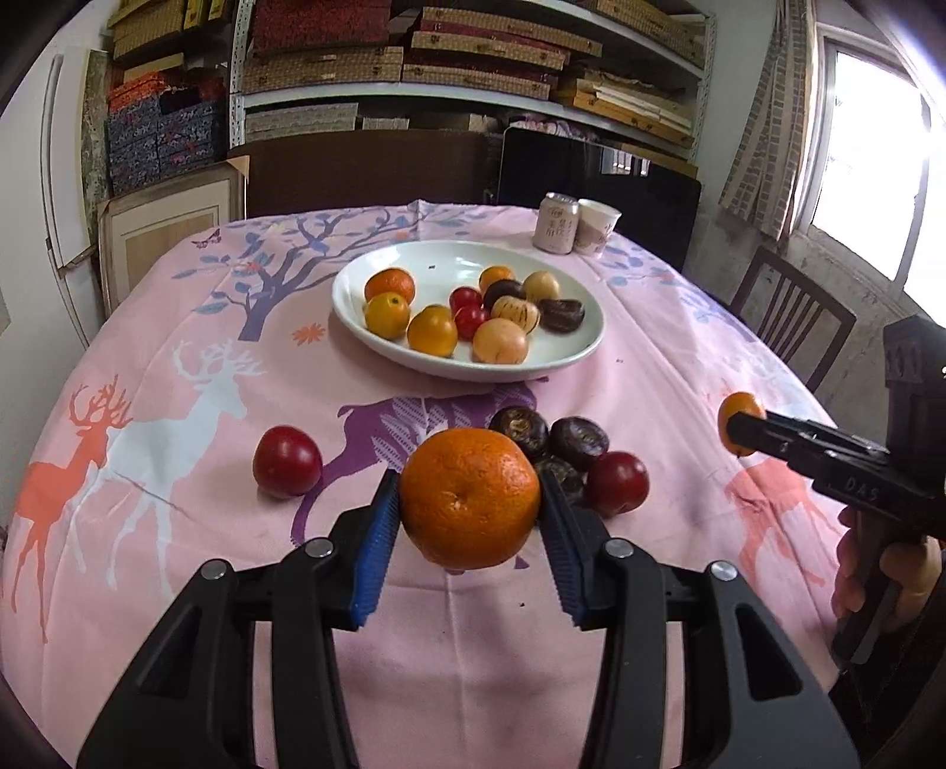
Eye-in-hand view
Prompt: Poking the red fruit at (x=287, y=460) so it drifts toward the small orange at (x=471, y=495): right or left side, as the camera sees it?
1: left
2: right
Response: 1

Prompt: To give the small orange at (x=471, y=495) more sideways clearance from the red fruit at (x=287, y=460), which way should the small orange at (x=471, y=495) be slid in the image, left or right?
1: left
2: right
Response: 2

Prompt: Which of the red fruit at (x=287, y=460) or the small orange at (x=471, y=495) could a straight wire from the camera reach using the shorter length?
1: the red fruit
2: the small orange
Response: 2

